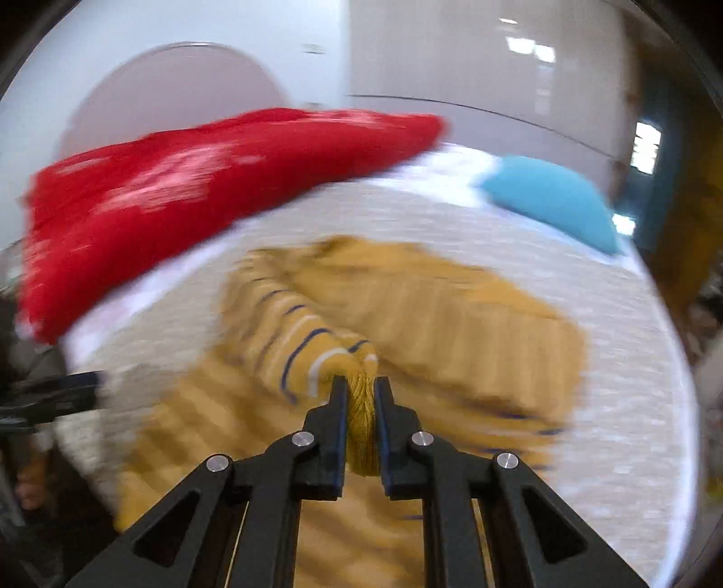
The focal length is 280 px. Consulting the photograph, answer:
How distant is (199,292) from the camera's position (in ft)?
1.249

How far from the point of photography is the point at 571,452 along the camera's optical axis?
0.189 m

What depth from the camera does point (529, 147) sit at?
1.392 meters

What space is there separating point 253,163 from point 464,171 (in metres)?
0.720

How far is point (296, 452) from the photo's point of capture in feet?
0.235

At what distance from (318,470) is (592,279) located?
57.0cm

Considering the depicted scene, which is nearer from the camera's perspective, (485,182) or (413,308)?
(413,308)

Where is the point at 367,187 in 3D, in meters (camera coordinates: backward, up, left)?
(-0.621, 0.295, -0.025)

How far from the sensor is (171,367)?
0.280 m

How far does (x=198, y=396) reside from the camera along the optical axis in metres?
0.246

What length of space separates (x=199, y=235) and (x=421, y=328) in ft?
1.509

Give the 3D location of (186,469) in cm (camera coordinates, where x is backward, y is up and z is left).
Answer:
(-18.9, -14.4, 15.5)

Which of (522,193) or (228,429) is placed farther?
(522,193)

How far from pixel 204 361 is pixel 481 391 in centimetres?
30.0

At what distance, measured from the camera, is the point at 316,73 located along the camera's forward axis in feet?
4.803

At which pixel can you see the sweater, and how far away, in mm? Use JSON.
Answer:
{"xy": [452, 317], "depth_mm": 316}

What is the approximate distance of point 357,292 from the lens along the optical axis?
0.349 m

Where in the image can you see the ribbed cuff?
[362, 434]

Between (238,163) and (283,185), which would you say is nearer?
(238,163)
